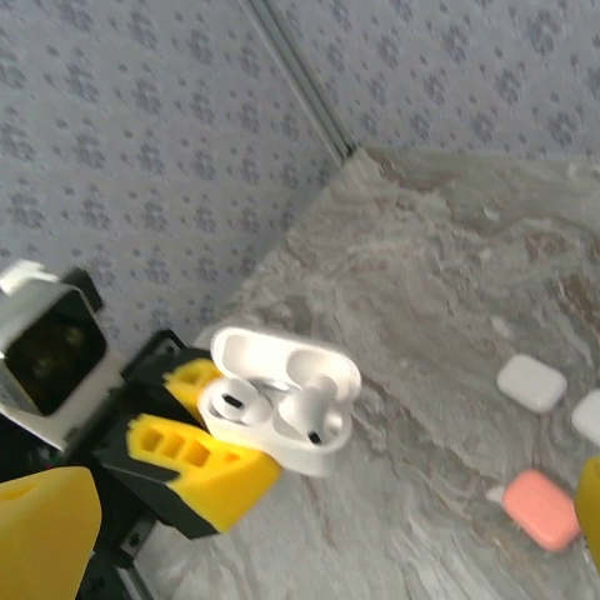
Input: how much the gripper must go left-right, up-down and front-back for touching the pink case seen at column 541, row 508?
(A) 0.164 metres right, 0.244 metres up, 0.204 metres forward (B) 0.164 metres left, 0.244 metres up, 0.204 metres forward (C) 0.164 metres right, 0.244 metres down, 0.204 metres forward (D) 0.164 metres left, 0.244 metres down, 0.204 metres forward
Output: C
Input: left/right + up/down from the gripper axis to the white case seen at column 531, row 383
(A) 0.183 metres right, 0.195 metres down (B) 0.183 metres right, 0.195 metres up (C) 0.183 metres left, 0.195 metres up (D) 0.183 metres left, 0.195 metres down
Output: A
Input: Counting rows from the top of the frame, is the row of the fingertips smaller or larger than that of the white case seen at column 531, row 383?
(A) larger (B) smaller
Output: A
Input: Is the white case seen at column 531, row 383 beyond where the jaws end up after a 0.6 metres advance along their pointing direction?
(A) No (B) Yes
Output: A
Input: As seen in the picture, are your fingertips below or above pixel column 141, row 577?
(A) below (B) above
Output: B
